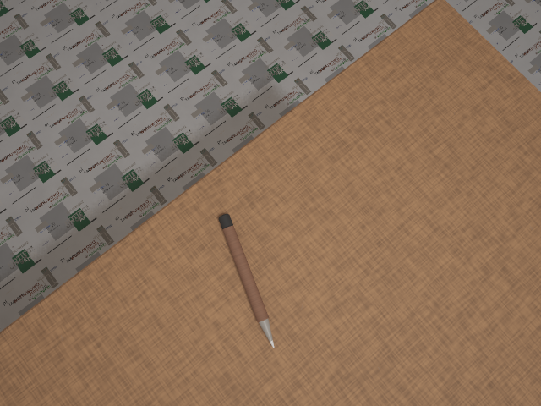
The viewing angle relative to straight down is 12°.
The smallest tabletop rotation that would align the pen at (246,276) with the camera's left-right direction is 68°.
